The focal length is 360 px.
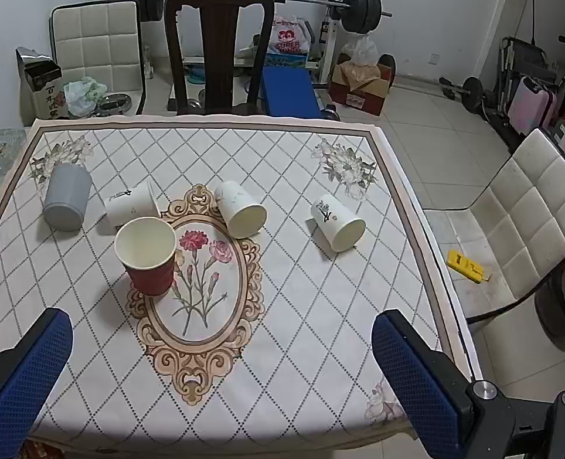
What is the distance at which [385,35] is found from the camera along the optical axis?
240.4cm

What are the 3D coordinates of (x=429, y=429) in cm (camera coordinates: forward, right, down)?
(8.2, 4.2, 5.3)

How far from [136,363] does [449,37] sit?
3.091 metres

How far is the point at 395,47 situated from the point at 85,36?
2246 millimetres

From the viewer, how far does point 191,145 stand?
0.766 metres

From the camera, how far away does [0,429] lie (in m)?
0.058

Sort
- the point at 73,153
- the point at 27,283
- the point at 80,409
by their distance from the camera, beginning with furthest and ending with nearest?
the point at 73,153 → the point at 27,283 → the point at 80,409

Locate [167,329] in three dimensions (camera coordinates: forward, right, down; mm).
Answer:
(504, -166, 150)

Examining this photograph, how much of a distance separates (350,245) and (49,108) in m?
1.138

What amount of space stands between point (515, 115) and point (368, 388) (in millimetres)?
2811

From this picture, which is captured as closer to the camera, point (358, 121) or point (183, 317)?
point (183, 317)

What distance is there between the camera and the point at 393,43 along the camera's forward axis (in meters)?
2.463

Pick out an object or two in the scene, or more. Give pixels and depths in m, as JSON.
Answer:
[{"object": "grey cup", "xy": [67, 197], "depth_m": 0.534}, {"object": "white lettered cup", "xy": [130, 204], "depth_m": 0.570}, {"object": "table", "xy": [283, 338], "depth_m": 0.529}]

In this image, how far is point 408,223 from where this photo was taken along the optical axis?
0.721 m

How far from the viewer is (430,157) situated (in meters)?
2.138

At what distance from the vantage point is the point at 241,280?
58.0 centimetres

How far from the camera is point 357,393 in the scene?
1.612 ft

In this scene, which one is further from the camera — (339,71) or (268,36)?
(339,71)
